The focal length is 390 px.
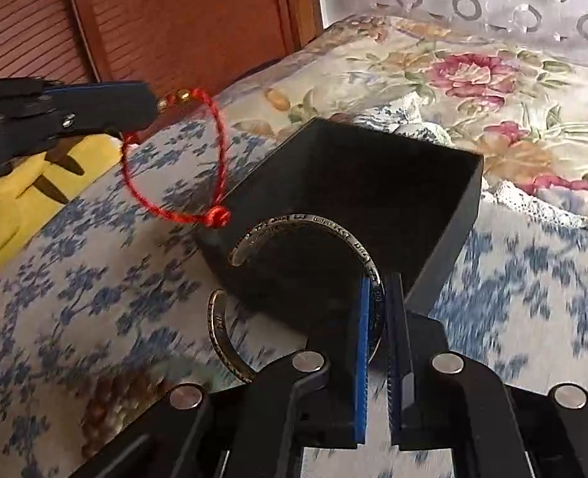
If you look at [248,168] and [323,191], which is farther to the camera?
[248,168]

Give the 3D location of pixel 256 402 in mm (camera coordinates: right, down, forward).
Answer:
(-8, 32, 73)

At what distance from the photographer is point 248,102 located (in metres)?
0.886

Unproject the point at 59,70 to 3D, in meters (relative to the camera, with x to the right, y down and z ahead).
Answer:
(-0.573, -0.355, 0.736)

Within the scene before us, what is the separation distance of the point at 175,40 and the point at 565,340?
107.6 cm

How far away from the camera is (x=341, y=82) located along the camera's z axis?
0.987 meters

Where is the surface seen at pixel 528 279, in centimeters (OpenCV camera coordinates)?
(13.7, 2.8, 20.3)

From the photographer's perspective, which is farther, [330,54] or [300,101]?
[330,54]

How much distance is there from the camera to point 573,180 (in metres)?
0.575

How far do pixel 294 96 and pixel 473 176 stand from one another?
816 millimetres

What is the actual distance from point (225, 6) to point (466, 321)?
1139 mm

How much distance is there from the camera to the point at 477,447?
0.177ft

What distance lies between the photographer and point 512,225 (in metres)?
0.232

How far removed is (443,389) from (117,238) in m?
0.312

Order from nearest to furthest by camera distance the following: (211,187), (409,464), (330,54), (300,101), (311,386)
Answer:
(311,386) → (409,464) → (211,187) → (300,101) → (330,54)

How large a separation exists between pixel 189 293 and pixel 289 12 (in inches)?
49.39

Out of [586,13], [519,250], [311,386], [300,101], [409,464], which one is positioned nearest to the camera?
[311,386]

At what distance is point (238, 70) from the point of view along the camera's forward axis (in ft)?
3.780

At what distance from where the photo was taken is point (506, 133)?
2.346 ft

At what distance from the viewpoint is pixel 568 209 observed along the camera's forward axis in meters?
0.531

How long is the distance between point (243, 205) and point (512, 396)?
199 mm

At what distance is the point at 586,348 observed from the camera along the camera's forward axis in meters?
0.163

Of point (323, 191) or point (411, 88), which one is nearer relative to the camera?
point (323, 191)
